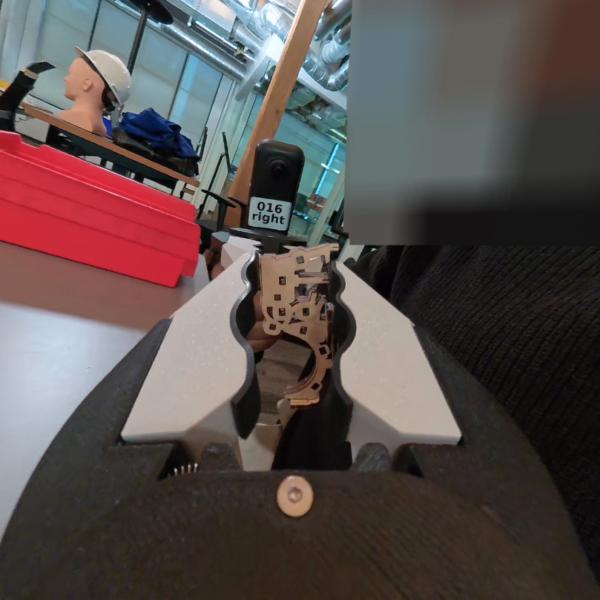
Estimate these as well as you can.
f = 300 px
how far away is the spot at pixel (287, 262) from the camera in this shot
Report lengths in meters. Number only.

0.144

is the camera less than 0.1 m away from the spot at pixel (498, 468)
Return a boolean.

true

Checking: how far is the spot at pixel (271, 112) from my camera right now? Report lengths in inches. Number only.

101.8

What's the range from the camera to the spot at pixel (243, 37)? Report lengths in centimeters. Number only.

420.3

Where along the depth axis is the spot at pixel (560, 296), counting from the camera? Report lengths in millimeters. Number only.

183

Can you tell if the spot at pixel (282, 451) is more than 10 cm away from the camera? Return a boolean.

true

